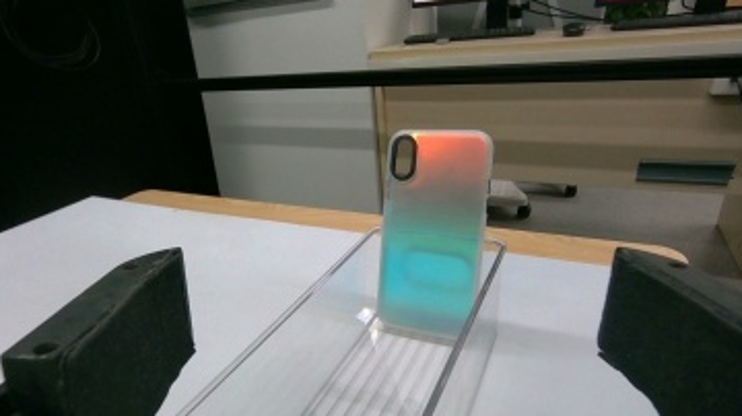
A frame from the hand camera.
Prompt: Hey, how wide's the phone case at <440, 159>? Roughly is fine. Write numbers in words.
Response: Three inches.

Prompt: Give me a length estimate for the phone case at <440, 159>. Roughly is fine. Write numbers in words.
Response: Six inches.

Prompt: How far from the camera would you say the phone case at <440, 159> is? Roughly is fine. Write numbers in words.
Response: Twelve inches.

